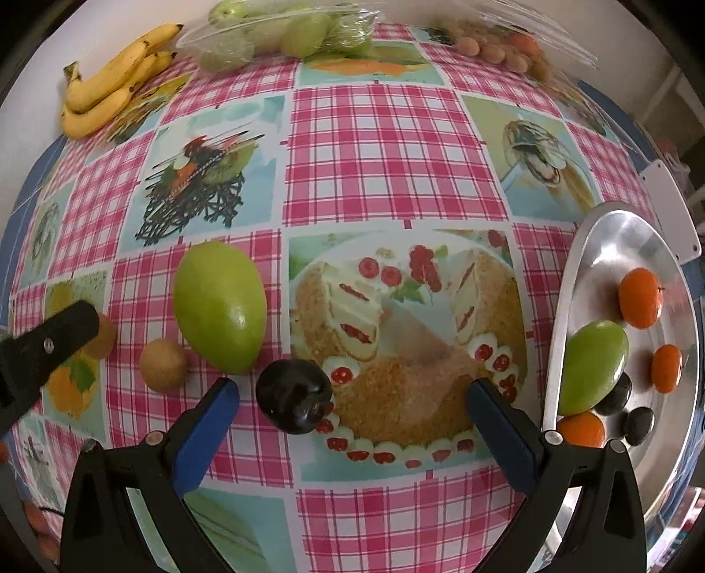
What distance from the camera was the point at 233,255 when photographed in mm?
94

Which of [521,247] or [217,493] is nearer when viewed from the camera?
[217,493]

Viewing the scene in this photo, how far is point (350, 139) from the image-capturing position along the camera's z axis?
13.9 cm

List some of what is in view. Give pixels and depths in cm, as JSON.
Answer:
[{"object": "tablecloth", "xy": [388, 154], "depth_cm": 13.6}]

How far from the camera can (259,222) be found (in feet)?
0.419

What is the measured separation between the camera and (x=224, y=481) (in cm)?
9.9

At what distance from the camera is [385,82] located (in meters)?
0.153

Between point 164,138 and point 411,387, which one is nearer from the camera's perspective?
point 411,387

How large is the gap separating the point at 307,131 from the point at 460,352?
15.1 cm

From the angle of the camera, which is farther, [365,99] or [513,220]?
[365,99]

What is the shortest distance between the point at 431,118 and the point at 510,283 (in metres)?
0.119

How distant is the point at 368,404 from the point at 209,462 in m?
0.069

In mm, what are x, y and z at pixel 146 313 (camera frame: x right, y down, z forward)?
(-113, 6, 119)

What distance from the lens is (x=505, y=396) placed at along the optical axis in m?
0.108

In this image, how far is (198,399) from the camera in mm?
109

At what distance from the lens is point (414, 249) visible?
0.405 feet

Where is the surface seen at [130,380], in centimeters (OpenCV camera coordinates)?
(-12.4, 4.4, 11.0)

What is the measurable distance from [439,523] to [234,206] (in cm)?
19.6
